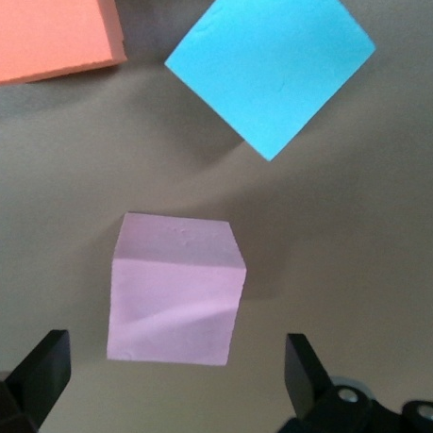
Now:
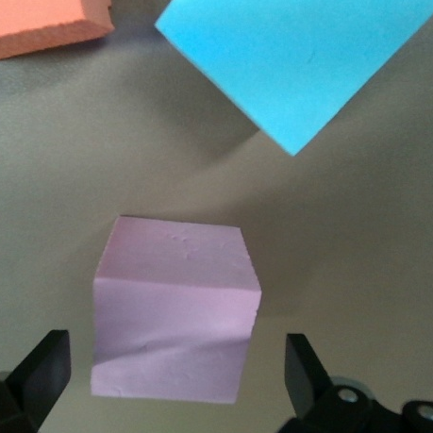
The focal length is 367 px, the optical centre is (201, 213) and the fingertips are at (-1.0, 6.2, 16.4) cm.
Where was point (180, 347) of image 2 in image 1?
[181, 317]
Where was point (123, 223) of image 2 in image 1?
[131, 217]
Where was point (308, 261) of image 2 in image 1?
[285, 250]
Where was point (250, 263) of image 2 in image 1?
[237, 249]
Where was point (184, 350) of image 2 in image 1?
[184, 319]
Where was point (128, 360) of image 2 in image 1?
[138, 329]
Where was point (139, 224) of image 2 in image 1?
[144, 218]
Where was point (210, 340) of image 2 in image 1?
[205, 310]
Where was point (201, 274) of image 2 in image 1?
[198, 257]
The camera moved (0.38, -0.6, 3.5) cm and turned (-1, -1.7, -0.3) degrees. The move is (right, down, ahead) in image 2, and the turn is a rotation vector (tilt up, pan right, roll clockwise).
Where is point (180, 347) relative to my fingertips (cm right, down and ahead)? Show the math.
Same point in image 1: (181, 317)
Lens distortion: small
With the camera's turn undone = (181, 317) rotated by (1, 1.7, 0.3) degrees = (191, 310)
Shift in y = 310 − 347 = -37 px
Pixels from centre = 310 − 213 = 97 px
Depth = (focal length × move down − pixels from centre × move ahead) / shift = (367 × (-0.6) − 97 × 3.5) / (-37) = (-220.2 − 339.5) / (-37) = -559.7 / (-37) = 15.1 cm
Right of the camera = (x − centre x) × depth / focal length = (180 − 201) × 15.1 / 367 = -0.9 cm
Down from the camera = (y − centre y) × depth / focal length = (347 − 213) × 15.1 / 367 = 5.5 cm
Offset = (right, down, depth) − fingertips = (-0.9, 5.5, 15.1) − (-1.0, 6.2, 16.4) = (0.1, -0.7, -1.3) cm
Would closing now pinch that exact spot? yes
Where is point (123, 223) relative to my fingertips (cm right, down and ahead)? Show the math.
Same point in image 1: (131, 217)
Lens distortion: small
With the camera's turn undone = (131, 217) rotated by (1, 1.7, 0.3) degrees = (142, 210)
Shift in x = 142 − 123 = 19 px
Pixels from centre = 142 − 201 = -59 px
Depth = (focal length × move right − pixels from centre × move ahead) / shift = (367 × 0.38 − (-59) × 3.5) / 19 = (139.46 − (-206.5)) / 19 = 345.96 / 19 = 18.2 cm
Right of the camera = (x − centre x) × depth / focal length = (123 − 201) × 18.2 / 367 = -3.9 cm
Down from the camera = (y − centre y) × depth / focal length = (223 − 213) × 18.2 / 367 = 0.5 cm
Offset = (right, down, depth) − fingertips = (-3.9, 0.5, 18.2) − (-1.0, 6.2, 16.4) = (-2.9, -5.7, 1.8) cm
Would closing now pinch that exact spot? no
